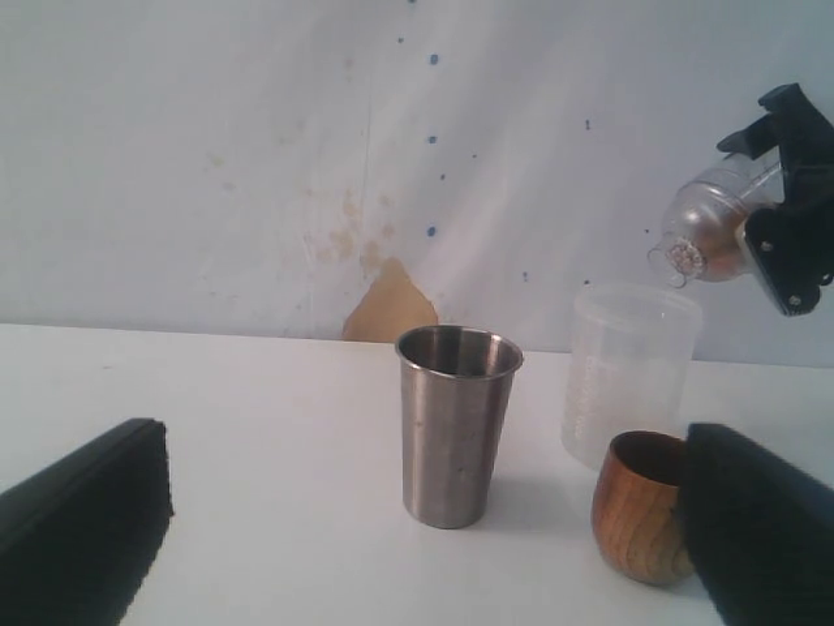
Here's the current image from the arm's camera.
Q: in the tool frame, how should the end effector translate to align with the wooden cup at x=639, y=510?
Right by 0.133 m, down by 0.192 m
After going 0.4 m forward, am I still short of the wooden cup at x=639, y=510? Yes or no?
No
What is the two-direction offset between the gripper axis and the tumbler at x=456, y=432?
Right by 0.025 m, down by 0.162 m
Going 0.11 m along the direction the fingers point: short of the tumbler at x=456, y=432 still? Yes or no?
Yes
